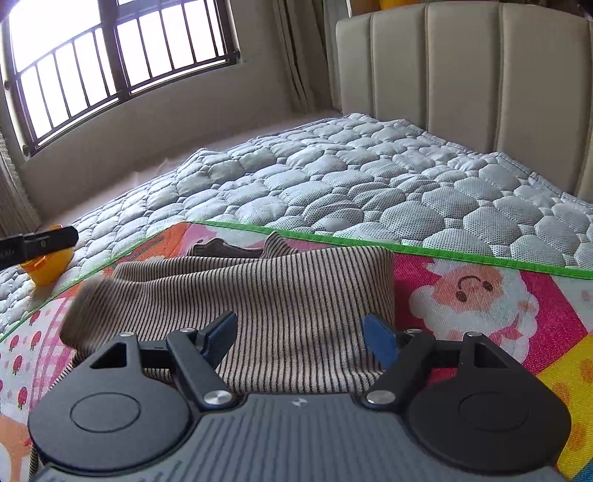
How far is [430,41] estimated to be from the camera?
42.0 centimetres

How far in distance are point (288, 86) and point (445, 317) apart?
5.256ft

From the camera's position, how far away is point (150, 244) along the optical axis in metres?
0.349

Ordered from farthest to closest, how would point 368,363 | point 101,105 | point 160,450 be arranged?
point 101,105 > point 368,363 > point 160,450

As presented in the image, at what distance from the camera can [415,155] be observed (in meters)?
0.446

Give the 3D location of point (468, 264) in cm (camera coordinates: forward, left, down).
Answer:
(22.9, -16.2, 1.3)

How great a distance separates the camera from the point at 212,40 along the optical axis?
1.170 meters

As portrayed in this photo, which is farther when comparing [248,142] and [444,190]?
[248,142]

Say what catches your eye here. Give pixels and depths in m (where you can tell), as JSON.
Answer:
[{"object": "barred window", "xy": [111, 67]}, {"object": "colourful play mat", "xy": [482, 297], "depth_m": 0.198}, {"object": "grey quilted mattress", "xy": [371, 185], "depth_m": 0.374}]

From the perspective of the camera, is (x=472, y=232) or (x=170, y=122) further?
(x=170, y=122)

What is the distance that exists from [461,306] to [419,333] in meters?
0.143

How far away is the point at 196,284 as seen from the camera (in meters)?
0.185

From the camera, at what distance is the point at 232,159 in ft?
1.789

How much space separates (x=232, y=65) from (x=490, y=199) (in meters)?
1.469

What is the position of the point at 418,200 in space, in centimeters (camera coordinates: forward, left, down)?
(34.0, -15.8, -6.7)

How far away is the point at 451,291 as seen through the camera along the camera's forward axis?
8.34 inches

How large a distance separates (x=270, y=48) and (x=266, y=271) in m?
1.569

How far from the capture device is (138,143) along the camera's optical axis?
4.008ft
